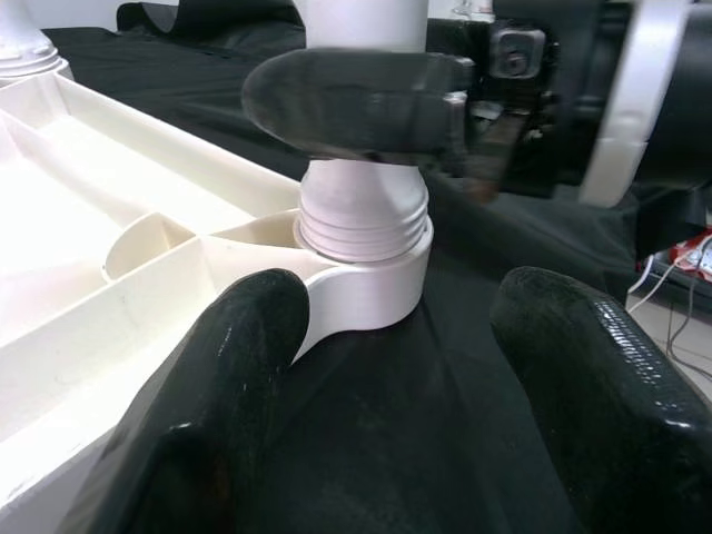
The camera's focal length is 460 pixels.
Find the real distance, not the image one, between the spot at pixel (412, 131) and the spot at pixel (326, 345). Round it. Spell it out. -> five inches
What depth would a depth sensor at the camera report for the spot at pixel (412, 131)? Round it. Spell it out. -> four inches
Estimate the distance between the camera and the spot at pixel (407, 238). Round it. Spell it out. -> seven inches
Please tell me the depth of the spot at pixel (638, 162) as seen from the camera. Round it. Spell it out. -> four inches
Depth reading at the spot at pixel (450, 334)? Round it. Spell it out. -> eight inches
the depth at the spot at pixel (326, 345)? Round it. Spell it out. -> eight inches
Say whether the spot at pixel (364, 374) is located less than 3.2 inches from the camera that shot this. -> no
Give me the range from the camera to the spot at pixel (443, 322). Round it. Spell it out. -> eight inches
